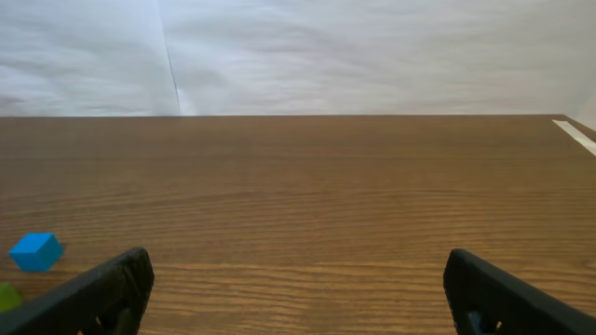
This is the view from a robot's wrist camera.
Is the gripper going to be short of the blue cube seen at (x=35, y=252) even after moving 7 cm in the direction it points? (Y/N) Y
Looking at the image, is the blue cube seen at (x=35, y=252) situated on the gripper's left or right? left
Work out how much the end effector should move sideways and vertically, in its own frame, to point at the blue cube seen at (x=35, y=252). left: 25.7 cm and down: 13.6 cm
